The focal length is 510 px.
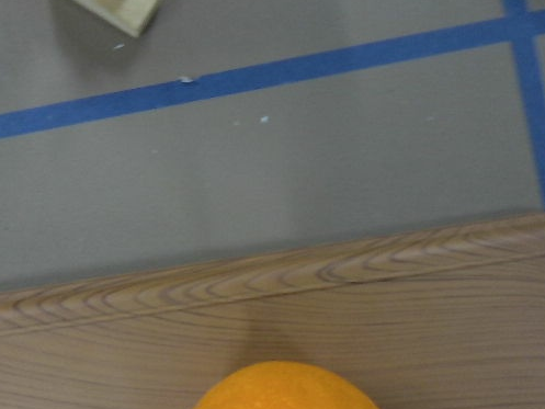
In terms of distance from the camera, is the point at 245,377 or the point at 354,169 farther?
the point at 354,169

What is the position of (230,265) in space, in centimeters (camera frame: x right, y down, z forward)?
(-1.6, 2.4, 19.7)

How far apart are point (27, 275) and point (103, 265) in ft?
0.102

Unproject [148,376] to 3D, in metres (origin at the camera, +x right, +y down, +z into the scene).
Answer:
(-0.046, 0.064, 0.190)

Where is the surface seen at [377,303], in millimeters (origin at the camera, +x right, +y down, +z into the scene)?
(39, 37, 194)

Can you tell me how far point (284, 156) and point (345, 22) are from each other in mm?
61

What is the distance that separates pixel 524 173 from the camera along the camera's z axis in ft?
0.690

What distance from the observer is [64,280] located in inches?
7.98

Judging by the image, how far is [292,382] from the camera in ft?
0.530

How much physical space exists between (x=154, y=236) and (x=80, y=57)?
0.080 metres

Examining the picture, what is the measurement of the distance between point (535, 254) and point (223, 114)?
13.2 centimetres

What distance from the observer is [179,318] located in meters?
0.191

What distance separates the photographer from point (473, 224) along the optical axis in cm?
20.3

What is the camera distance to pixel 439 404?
194mm

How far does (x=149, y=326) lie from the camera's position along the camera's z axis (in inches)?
7.49

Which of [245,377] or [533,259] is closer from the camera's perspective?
[245,377]

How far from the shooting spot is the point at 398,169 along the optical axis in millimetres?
209

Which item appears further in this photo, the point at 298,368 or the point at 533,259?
the point at 533,259

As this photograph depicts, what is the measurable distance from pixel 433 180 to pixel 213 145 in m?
0.090

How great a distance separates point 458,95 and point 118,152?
0.461 ft

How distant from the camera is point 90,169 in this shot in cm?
20.4
